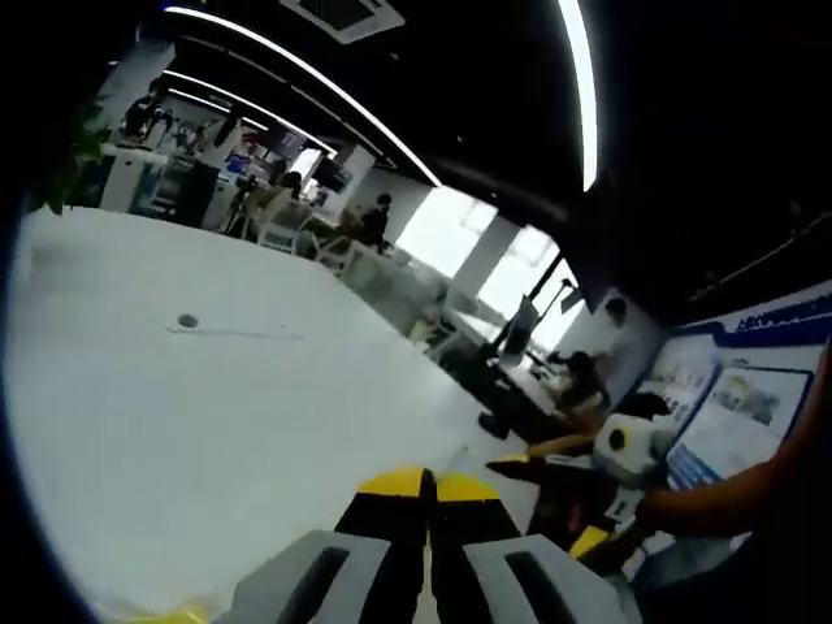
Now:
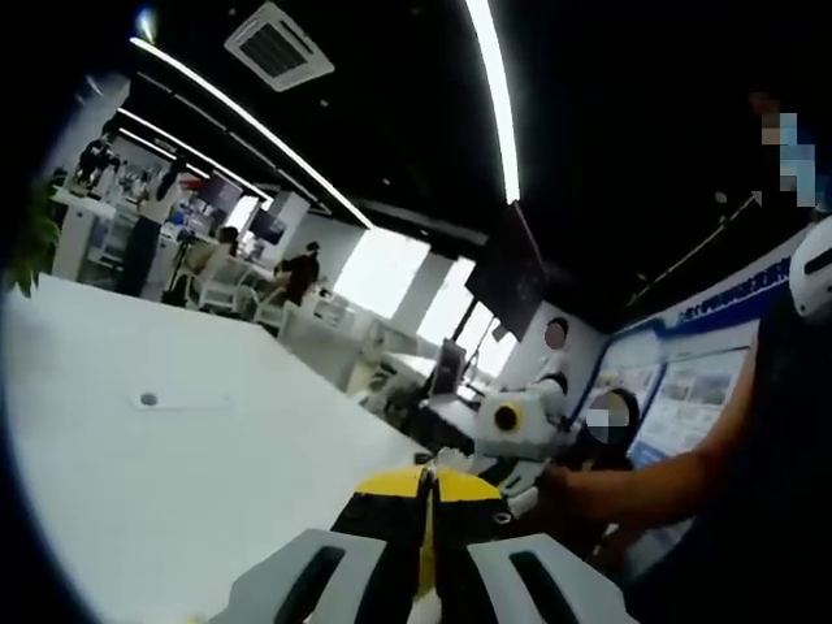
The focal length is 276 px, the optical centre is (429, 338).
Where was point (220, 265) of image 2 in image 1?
[281, 208]
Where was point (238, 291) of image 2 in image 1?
[298, 236]
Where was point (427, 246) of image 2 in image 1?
[494, 209]
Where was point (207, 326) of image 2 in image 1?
[262, 259]
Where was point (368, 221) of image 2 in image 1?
[436, 179]
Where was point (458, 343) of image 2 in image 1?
[534, 305]
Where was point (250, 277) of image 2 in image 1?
[311, 223]
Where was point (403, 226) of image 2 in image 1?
[472, 187]
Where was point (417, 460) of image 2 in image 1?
[481, 422]
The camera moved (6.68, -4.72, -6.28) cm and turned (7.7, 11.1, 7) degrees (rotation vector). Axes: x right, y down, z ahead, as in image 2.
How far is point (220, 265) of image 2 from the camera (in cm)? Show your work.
Match in image 1: (281, 208)
Lens distortion: too large to triangulate
Estimated depth ≈ 190.4 cm
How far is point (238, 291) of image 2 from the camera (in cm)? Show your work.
Match in image 1: (298, 236)
Lens distortion: too large to triangulate
Estimated depth ≈ 235.6 cm
